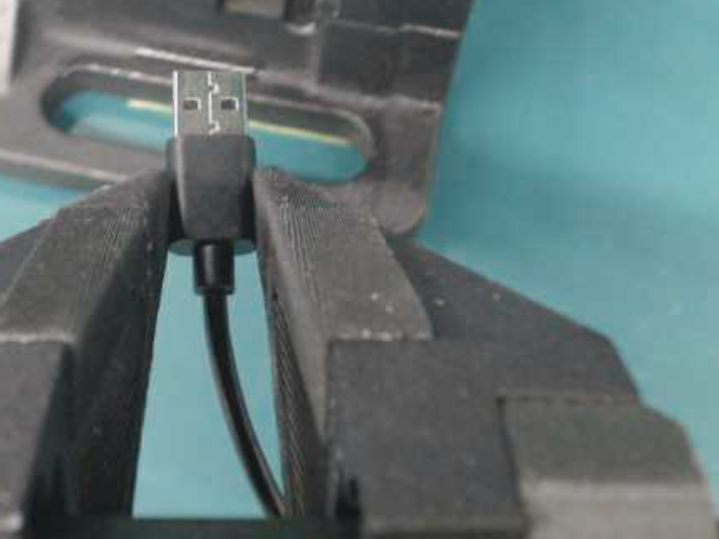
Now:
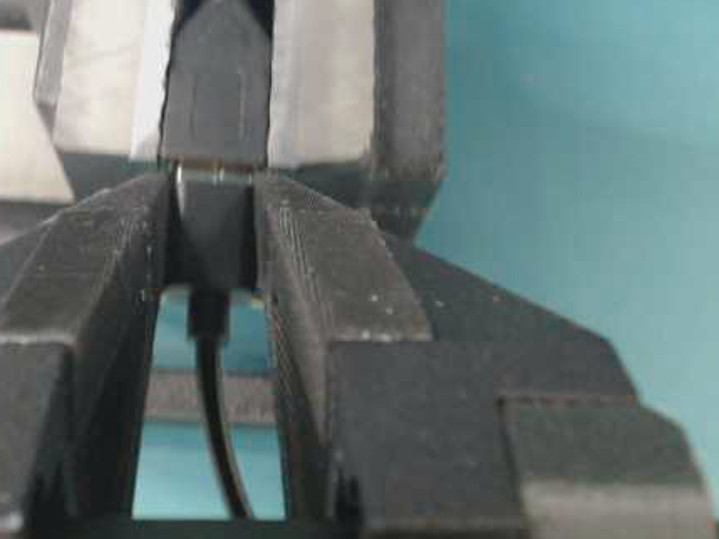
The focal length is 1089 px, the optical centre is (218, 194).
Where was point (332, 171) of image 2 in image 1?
out of view
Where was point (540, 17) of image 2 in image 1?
out of view
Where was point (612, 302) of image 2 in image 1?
[634, 169]
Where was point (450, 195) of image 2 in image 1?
[495, 63]
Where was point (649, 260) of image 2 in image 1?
[675, 141]
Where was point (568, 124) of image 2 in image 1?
[617, 22]
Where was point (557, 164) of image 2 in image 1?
[600, 52]
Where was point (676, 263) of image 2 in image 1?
[701, 147]
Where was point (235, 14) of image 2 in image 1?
out of view
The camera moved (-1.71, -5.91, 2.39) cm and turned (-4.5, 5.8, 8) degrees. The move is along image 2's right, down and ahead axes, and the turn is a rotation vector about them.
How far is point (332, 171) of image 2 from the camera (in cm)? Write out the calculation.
In image 1: out of view, so can't triangulate
Depth by eye: about 18.3 cm
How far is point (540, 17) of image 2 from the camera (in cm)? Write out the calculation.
In image 1: out of view, so can't triangulate
Depth by eye: about 26.1 cm
